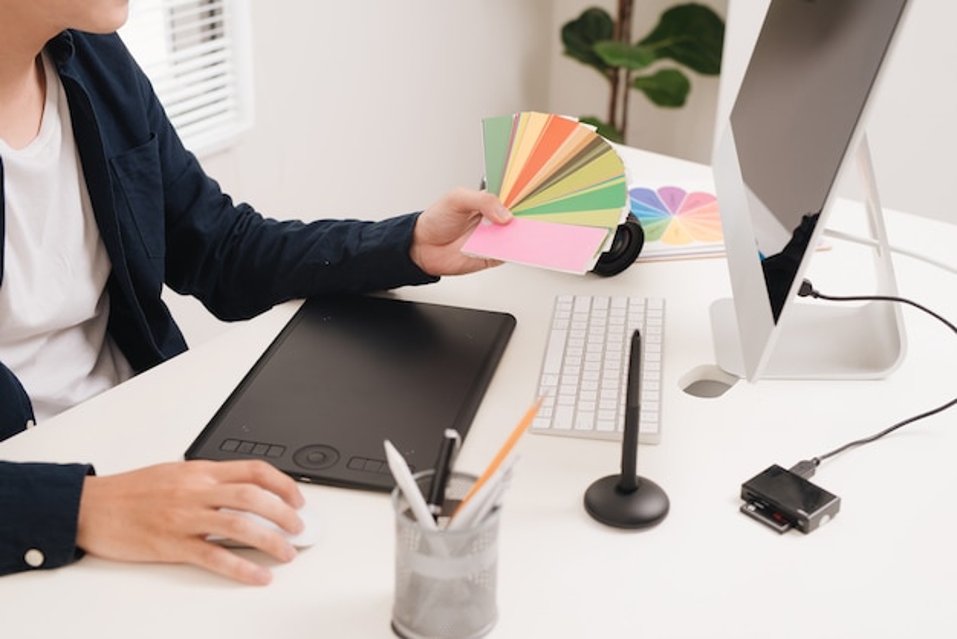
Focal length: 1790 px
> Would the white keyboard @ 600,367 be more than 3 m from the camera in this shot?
No.
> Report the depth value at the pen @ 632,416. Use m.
1.64
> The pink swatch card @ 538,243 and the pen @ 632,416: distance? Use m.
0.31
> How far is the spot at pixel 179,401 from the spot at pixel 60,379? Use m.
0.25
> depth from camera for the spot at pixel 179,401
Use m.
1.85
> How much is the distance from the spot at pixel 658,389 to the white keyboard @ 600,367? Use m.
0.07
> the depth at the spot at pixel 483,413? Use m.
1.83
